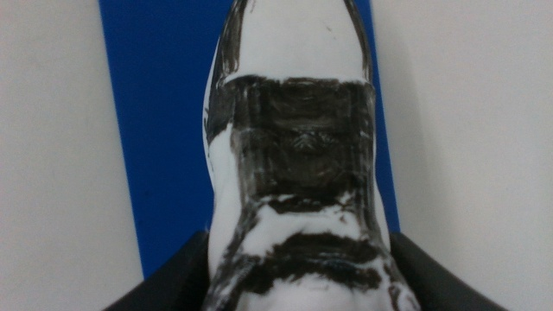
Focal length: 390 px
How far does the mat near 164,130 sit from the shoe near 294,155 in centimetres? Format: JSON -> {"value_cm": 7.4}
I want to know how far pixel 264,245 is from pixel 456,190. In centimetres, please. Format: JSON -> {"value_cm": 11.4}
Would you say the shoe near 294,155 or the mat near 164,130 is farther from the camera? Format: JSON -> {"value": "mat"}
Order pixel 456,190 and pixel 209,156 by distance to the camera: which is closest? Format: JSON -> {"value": "pixel 209,156"}
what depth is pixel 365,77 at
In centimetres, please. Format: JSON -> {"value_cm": 15.9}
